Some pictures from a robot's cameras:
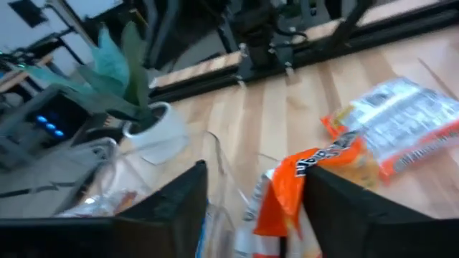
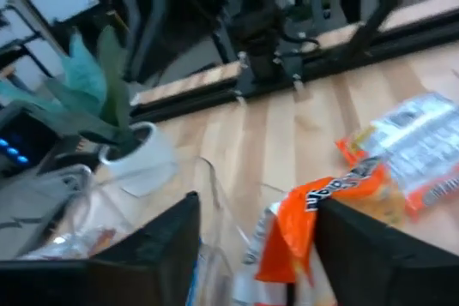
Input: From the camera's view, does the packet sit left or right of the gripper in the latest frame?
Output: Right.
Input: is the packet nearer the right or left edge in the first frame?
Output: Right.
